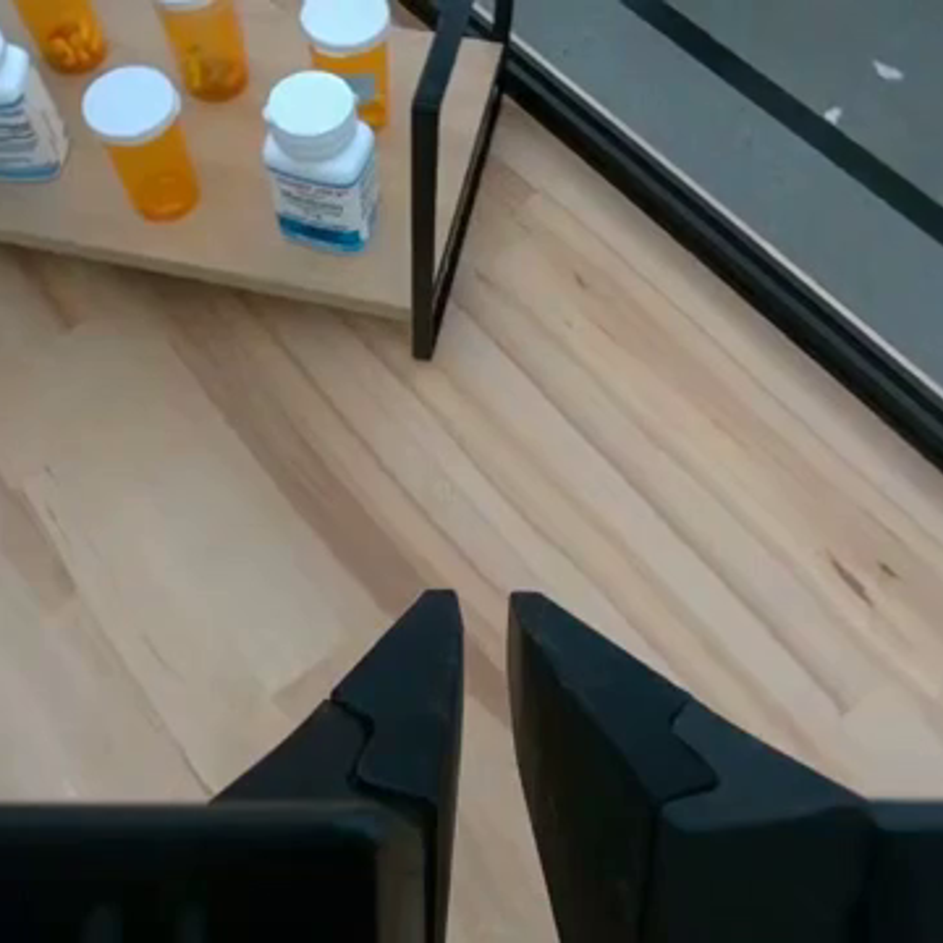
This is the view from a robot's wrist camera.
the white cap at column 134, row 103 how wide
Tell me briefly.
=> Just about 1.9 inches.
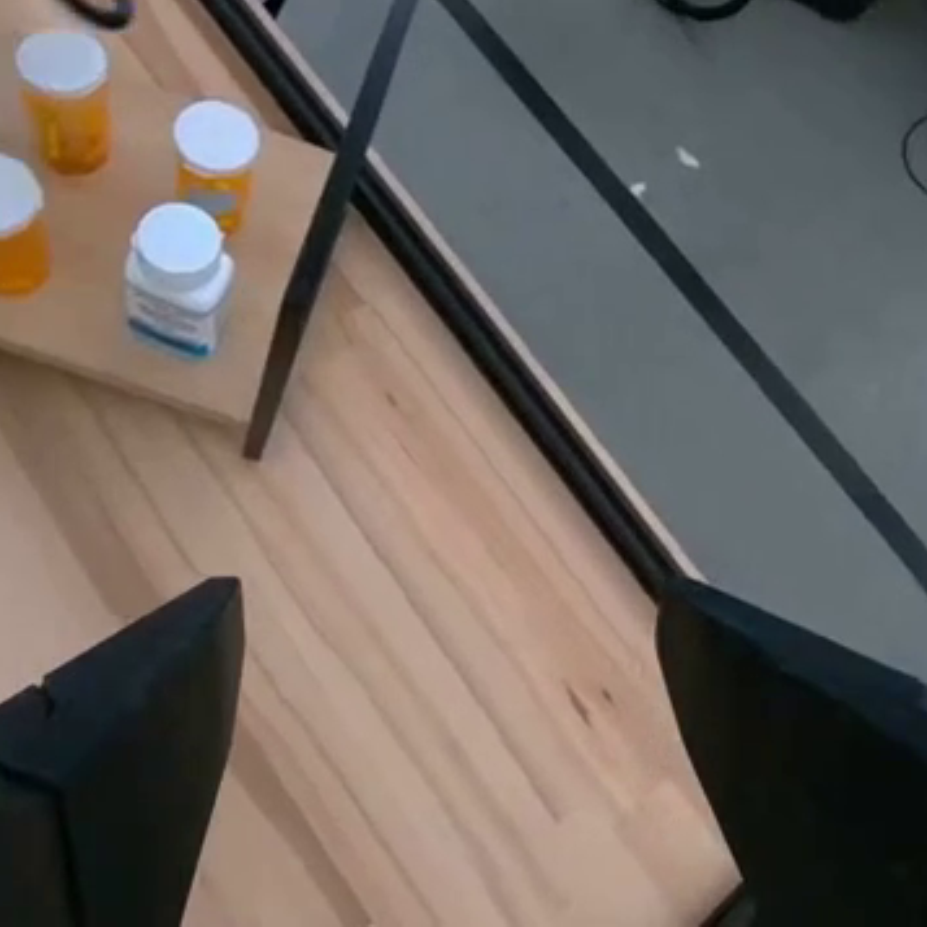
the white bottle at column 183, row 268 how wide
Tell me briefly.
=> Just about 2.0 inches.
